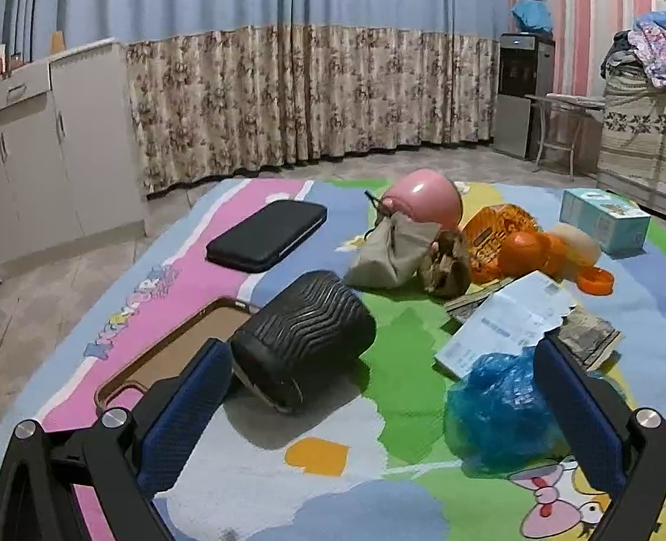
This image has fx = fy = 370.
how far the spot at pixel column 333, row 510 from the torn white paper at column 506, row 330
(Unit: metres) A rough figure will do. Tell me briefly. Around 0.16 m, point to point.
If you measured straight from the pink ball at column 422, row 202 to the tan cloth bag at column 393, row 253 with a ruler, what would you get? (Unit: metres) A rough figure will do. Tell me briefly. approx 0.07 m
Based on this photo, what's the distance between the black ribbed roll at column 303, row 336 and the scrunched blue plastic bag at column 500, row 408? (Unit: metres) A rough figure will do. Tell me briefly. Close to 0.11 m.
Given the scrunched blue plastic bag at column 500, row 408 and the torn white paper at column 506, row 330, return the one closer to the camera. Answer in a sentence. It looks like the scrunched blue plastic bag is nearer.
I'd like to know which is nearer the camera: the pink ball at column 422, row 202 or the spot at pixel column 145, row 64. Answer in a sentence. The pink ball at column 422, row 202 is closer.
